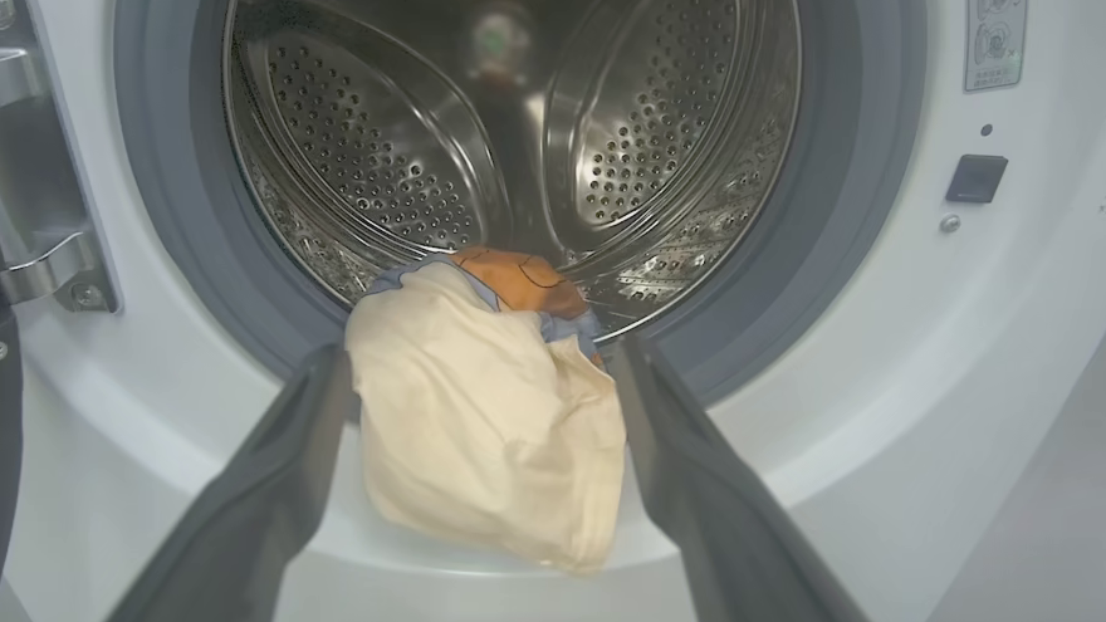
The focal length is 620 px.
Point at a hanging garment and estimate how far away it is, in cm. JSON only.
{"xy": [488, 436], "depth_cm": 31.0}
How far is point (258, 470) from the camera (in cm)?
7.7
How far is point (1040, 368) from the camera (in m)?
0.31
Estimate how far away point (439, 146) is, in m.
0.63
